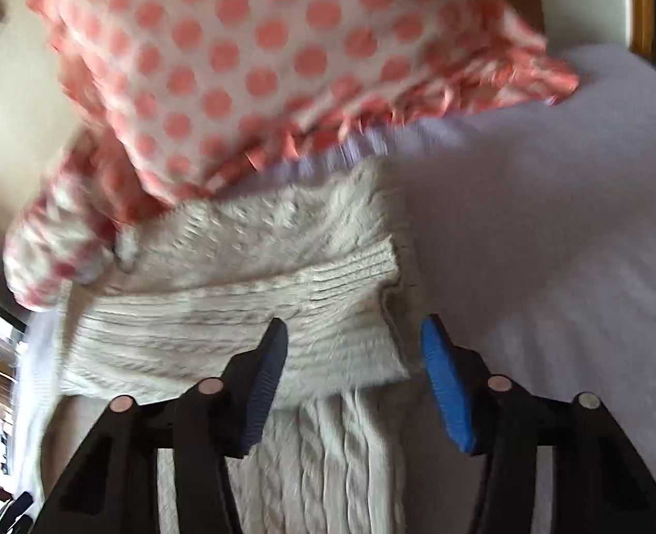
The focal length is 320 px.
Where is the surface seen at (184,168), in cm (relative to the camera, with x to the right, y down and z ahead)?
(-14.8, -9.6, 29.0)

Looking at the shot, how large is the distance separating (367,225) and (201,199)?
21.1 centimetres

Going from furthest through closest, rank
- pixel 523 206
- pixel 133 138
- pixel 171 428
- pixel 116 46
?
pixel 133 138
pixel 116 46
pixel 523 206
pixel 171 428

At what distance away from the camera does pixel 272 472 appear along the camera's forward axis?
14.1cm

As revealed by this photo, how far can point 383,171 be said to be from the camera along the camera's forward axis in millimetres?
187

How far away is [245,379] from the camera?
0.086m

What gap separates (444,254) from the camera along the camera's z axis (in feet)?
0.576

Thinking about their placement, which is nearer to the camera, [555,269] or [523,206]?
[555,269]

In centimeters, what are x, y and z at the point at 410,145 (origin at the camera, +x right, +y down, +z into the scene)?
(6.6, -9.9, 24.1)

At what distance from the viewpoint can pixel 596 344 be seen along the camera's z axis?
0.108 metres

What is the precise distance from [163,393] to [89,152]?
309 millimetres

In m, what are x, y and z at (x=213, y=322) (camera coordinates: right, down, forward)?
(-0.083, 0.040, 0.219)

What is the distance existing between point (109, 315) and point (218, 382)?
311 mm

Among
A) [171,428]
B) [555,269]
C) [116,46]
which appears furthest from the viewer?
[116,46]

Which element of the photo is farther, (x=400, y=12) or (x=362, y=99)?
(x=362, y=99)

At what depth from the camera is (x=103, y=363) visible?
0.833 feet

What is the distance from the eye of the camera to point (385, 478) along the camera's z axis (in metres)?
0.110

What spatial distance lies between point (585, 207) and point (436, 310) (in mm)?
115

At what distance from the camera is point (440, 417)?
13.0 centimetres

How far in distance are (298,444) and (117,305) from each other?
0.270 metres

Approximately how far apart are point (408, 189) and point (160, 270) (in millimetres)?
246

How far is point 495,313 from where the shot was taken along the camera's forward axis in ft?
0.469

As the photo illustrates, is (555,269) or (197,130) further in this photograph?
(197,130)
